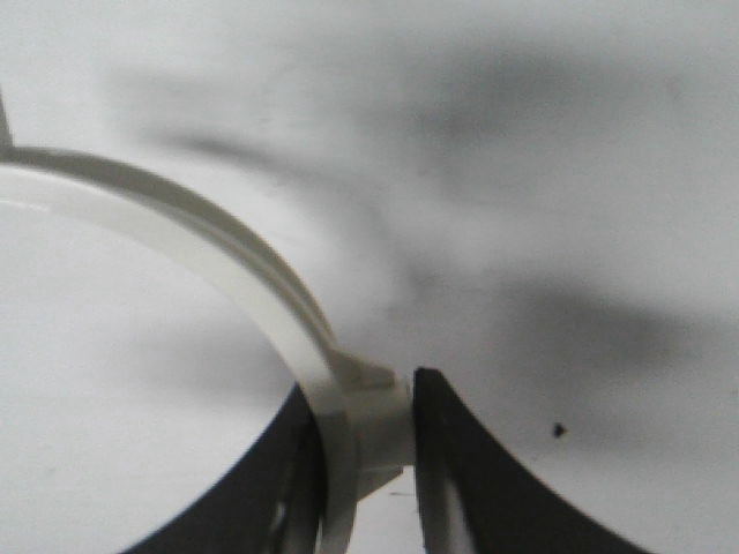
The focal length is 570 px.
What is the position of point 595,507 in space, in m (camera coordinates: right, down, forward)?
(0.079, 0.084, 0.198)

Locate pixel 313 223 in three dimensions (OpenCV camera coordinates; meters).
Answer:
(-0.015, -0.011, 0.161)

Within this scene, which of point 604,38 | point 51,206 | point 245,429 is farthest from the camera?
point 245,429

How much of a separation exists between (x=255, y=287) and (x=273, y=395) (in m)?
0.093

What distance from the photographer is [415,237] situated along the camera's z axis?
165 mm

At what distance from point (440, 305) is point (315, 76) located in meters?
0.074

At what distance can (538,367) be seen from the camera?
0.180 metres

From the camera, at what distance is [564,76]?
0.156 m

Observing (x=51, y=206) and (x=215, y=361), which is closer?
(x=51, y=206)

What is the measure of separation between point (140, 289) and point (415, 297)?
79 millimetres

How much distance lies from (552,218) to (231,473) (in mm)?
123

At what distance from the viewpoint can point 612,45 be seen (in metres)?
0.156

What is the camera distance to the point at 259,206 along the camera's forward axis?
0.158 meters

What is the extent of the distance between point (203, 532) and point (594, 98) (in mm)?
146

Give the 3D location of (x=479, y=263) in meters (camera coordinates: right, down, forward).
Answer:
(0.034, 0.000, 0.169)

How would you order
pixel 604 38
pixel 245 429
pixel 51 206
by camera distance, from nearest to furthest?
pixel 51 206
pixel 604 38
pixel 245 429

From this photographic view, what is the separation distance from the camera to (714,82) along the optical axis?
0.530 ft

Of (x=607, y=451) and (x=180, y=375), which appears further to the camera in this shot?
(x=607, y=451)

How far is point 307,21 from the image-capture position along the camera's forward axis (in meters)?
0.146

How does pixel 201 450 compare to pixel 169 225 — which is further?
pixel 201 450

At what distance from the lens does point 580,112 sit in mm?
159

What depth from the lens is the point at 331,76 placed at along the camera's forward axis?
0.151 m

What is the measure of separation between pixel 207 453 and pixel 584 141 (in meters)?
0.146
